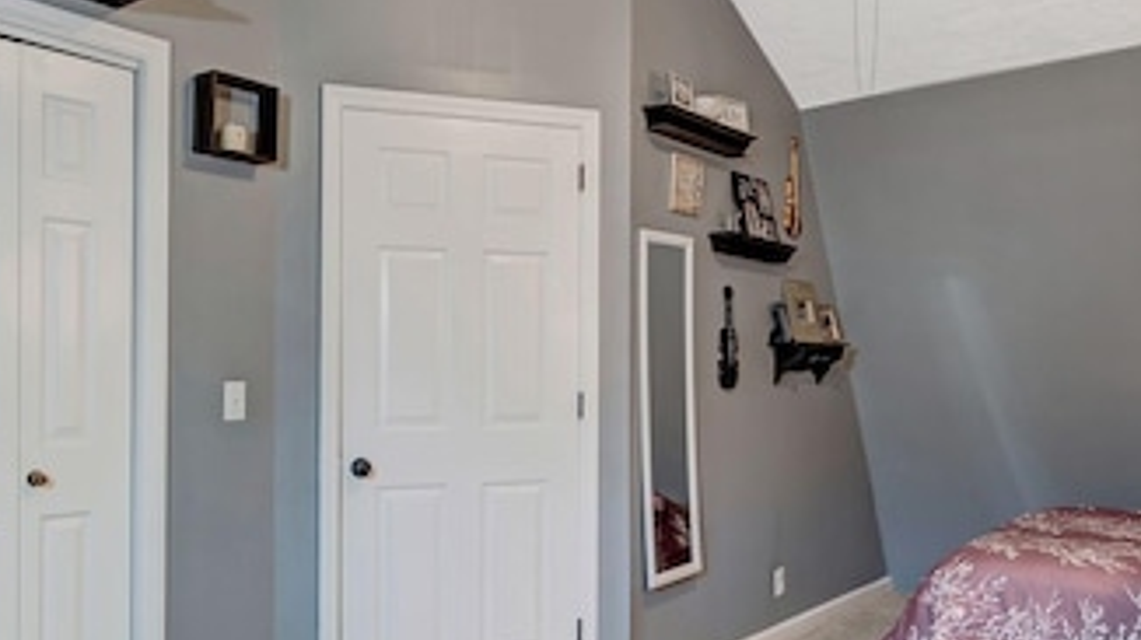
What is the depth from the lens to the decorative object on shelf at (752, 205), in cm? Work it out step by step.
Edge pixels: (732, 171), (781, 240)
Actual size across the view: about 36.0 cm
Apparent size = sqrt((781 - 732)^2 + (240 - 171)^2) = 85 px
Focal length: about 1060 px
Depth = focal length * actual size / apparent size = 1060 * 36.0 / 85 = 448.9 cm
